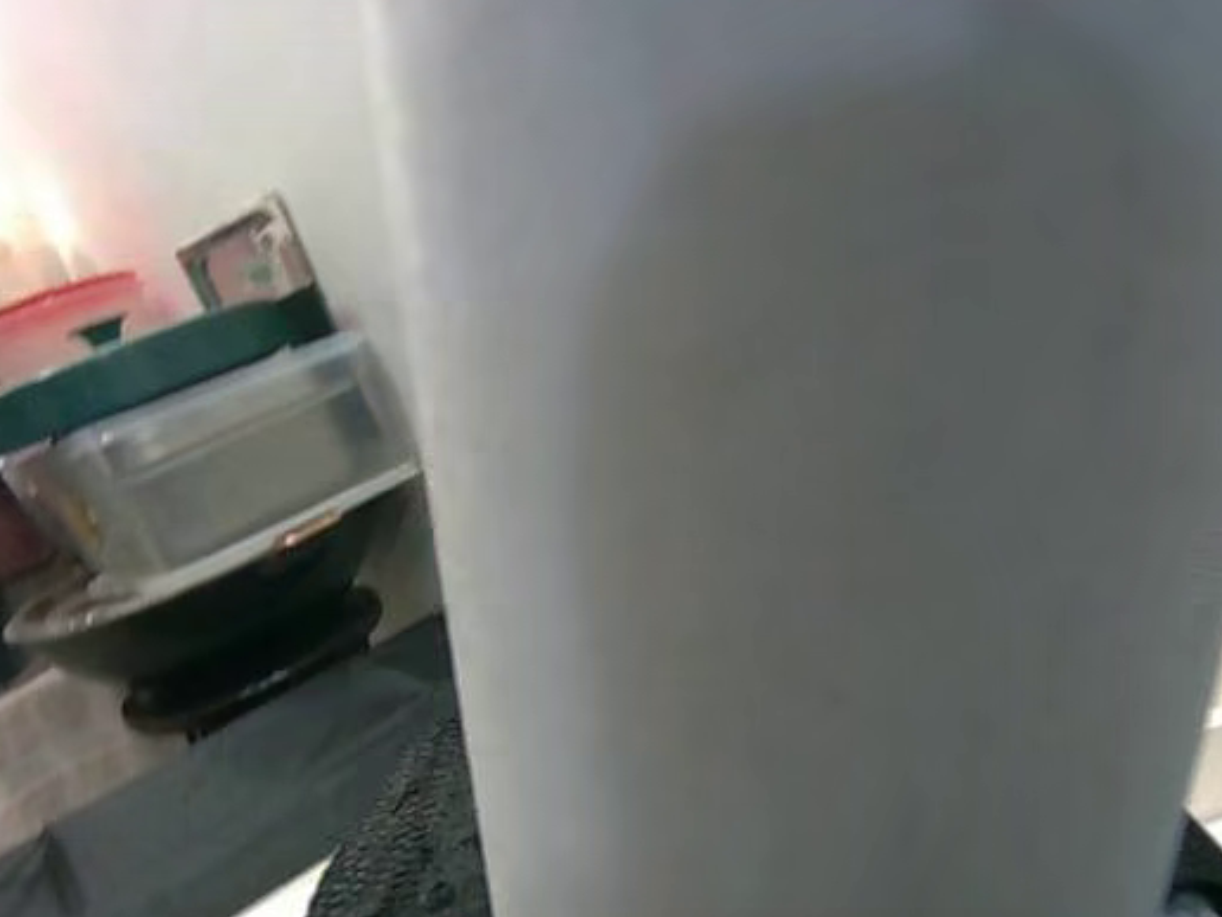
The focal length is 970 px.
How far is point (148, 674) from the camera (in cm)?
85.0
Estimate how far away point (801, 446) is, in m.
0.047
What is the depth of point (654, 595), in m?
0.052
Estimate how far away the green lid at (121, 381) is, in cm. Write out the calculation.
True span ≈ 5.0 cm
Opposite edges: (108, 348), (131, 407)
Apparent span = sqrt((131 - 108)^2 + (407 - 348)^2) = 63 px
Depth = focal length * true span / apparent span = 970 * 5.0 / 63 = 77.0 cm
